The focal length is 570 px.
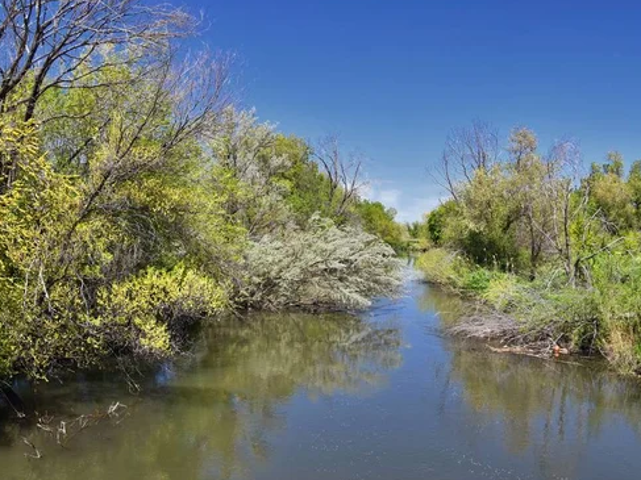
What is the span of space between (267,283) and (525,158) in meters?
17.9

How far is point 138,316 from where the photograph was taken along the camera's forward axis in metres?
11.3

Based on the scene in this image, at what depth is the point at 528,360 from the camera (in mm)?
15254

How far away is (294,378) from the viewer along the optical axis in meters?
13.9

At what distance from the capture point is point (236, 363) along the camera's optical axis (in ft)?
49.0

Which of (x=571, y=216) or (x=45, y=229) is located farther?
(x=571, y=216)

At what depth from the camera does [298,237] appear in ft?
73.1

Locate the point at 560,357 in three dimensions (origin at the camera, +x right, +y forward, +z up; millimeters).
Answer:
(6519, 15340, -3188)

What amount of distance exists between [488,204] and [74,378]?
22153 mm

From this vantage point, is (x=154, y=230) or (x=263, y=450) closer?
(x=263, y=450)

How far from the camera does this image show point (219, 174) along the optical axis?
18798 mm

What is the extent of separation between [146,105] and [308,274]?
1079cm

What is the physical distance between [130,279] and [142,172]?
87.4 inches

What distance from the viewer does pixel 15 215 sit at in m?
8.94

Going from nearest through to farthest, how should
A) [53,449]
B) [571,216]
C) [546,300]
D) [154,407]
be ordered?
[53,449] < [154,407] < [546,300] < [571,216]

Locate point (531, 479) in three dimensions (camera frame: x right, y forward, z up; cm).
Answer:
(314, 843, -357)

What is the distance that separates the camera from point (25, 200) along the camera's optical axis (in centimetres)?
902

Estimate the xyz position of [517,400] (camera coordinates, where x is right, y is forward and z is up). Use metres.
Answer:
(4.28, 12.26, -3.48)

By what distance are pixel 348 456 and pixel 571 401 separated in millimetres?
5856

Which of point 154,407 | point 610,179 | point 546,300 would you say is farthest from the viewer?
point 610,179

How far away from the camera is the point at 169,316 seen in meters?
14.6

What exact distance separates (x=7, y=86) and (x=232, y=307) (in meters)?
10.4

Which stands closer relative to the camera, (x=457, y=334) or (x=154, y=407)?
(x=154, y=407)
